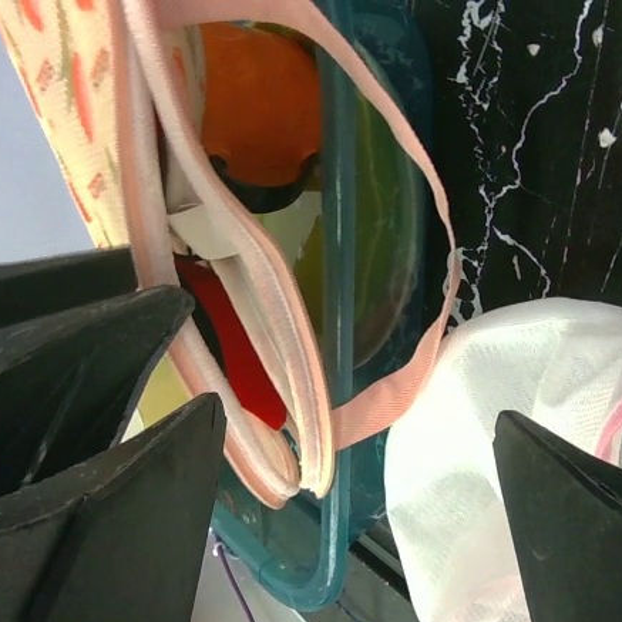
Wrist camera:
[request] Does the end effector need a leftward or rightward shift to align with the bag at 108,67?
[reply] left
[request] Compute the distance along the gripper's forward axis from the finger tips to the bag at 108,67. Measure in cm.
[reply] 8.9 centimeters
